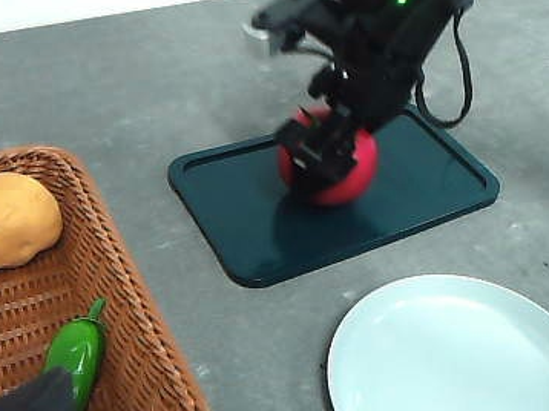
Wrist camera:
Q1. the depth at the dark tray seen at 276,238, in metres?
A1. roughly 0.559m

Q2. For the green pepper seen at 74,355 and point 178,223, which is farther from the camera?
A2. point 178,223

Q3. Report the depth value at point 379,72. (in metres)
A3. roughly 0.471m

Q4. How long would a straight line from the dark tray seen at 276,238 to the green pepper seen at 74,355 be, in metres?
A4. roughly 0.191m

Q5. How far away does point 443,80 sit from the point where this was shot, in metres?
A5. roughly 0.760m

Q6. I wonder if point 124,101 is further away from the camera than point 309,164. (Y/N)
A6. Y

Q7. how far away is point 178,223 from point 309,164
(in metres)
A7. roughly 0.120m

